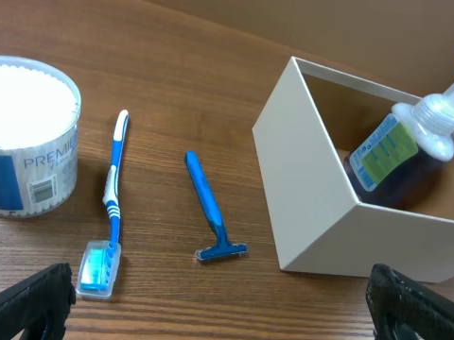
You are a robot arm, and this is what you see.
<question>Would nudging the camera rightward bring the bottle seen at 407,149 closer to the middle of the view?</question>
<answer>Yes.</answer>
<question>Swinging the camera to the right, is the bottle seen at 407,149 lost from view later or earlier than the middle of the current shot?</question>
<answer>Later.</answer>
